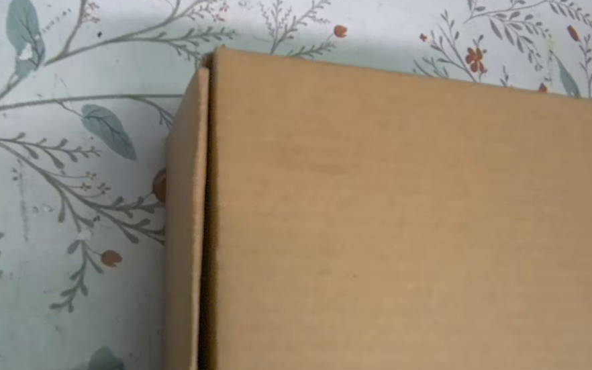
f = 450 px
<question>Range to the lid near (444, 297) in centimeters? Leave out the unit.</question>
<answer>12.6</answer>
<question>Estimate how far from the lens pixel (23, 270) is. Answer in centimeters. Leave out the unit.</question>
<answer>12.0</answer>
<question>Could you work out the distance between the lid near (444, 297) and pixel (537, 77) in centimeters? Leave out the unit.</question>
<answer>19.1</answer>
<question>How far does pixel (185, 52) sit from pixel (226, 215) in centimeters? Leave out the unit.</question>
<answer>8.4</answer>
